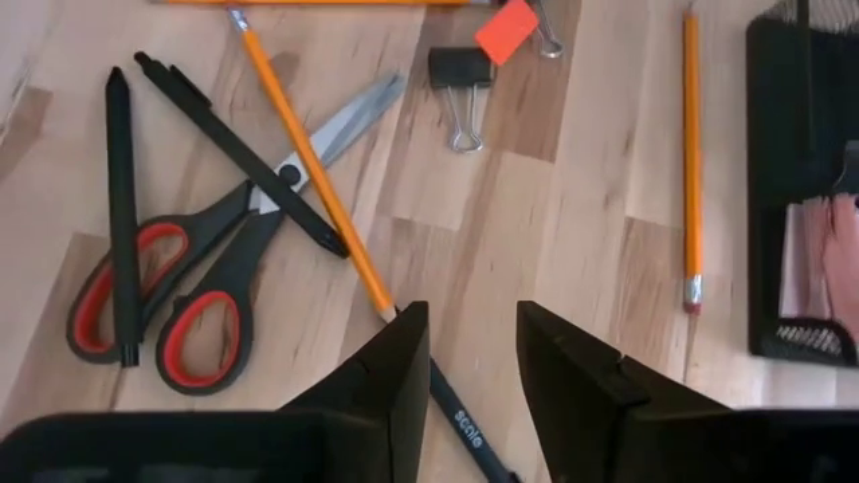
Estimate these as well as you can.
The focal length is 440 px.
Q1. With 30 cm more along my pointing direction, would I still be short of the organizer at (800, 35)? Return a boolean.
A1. False

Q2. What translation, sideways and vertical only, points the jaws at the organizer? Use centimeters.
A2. 20.1 cm right; 8.0 cm up.

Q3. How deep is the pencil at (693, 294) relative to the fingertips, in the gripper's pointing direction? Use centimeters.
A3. 11.2 cm.

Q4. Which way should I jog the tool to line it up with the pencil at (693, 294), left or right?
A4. Right.

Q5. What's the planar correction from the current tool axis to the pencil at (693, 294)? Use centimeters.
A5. 12.6 cm right; 5.2 cm down.

